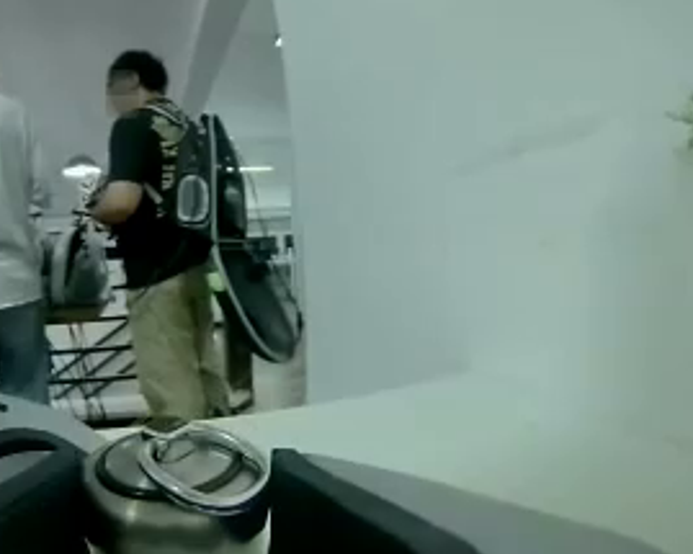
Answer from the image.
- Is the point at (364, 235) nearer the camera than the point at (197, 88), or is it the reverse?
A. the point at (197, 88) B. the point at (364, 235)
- B.
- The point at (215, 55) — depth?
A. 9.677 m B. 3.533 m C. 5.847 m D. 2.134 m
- D.
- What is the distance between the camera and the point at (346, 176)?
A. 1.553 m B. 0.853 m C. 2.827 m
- B.
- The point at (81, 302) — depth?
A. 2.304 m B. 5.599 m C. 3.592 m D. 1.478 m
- D.
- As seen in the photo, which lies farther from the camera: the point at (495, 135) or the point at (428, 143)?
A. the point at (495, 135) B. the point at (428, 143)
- B.
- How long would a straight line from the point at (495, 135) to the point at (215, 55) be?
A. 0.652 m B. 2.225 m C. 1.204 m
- B.
